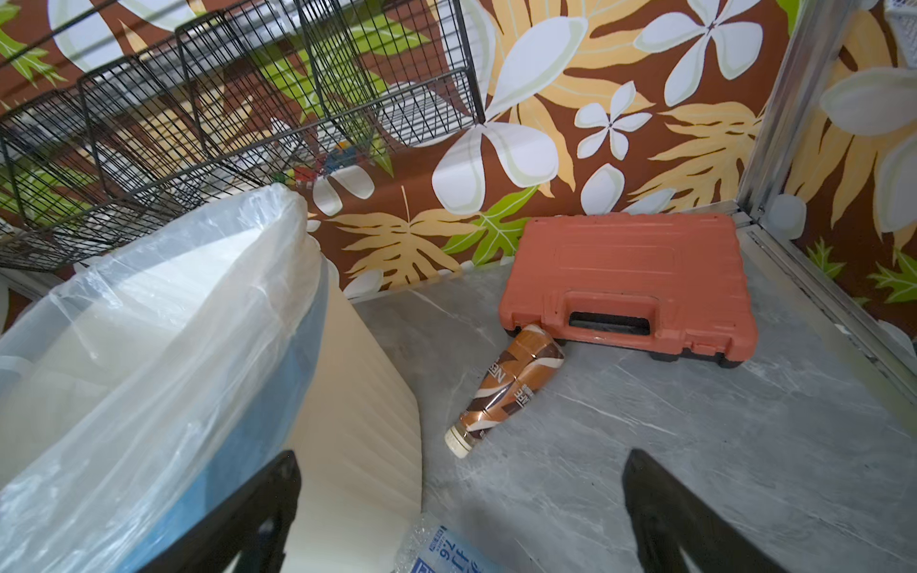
Looking down the gripper's axis, the fingertips are behind the red-brown tool case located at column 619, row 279 by 28.9 cm.
Measured sideways from the fingers, the position of the red-brown tool case is 20.0 cm right.
